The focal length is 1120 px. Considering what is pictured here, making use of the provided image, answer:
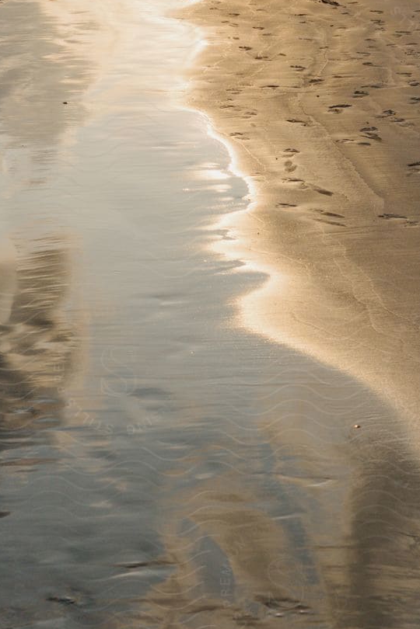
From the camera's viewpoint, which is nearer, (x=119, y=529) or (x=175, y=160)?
(x=119, y=529)

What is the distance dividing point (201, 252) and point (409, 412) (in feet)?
5.95

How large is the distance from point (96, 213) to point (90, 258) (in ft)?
2.16

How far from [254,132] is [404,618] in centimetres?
494

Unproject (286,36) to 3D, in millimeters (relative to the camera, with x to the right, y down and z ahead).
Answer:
(716, -2600, 10373)

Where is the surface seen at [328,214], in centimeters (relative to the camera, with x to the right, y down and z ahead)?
(63, -53, 594)

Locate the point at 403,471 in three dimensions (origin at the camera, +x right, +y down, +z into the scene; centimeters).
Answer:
(62, 50, 361)

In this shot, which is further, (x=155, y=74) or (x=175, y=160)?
(x=155, y=74)

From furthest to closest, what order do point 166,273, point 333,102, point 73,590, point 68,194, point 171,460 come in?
1. point 333,102
2. point 68,194
3. point 166,273
4. point 171,460
5. point 73,590

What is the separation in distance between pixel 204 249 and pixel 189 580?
104 inches

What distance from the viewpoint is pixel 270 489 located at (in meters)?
3.53

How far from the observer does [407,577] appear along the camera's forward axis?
122 inches

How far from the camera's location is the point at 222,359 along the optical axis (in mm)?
4380

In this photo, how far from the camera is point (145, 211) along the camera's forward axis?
19.9 feet

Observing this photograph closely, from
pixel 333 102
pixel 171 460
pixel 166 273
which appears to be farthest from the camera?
pixel 333 102

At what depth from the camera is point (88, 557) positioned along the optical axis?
127 inches

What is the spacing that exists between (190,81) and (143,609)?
646 cm

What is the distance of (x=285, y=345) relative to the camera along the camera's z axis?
4493mm

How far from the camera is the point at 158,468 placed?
365 cm

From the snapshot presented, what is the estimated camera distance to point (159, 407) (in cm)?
403

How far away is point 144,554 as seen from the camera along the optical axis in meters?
3.22

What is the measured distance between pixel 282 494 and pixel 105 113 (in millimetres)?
5024

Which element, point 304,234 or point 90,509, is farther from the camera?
point 304,234
